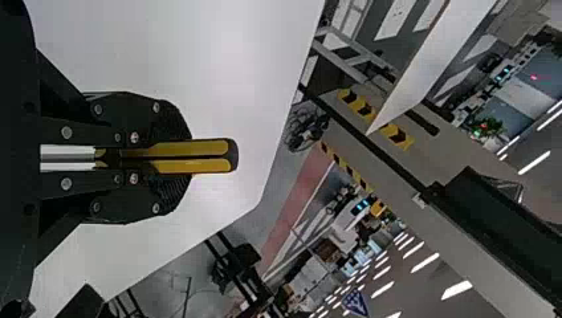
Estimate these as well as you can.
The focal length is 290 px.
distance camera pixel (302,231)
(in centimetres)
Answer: 682.8 centimetres
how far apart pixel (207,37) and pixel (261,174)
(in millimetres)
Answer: 487 millimetres
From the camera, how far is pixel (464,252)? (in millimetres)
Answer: 2365 millimetres
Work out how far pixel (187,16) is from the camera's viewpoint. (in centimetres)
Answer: 34.2 centimetres
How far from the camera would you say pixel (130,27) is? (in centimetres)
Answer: 30.6 centimetres
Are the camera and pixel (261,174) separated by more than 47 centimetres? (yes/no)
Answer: yes
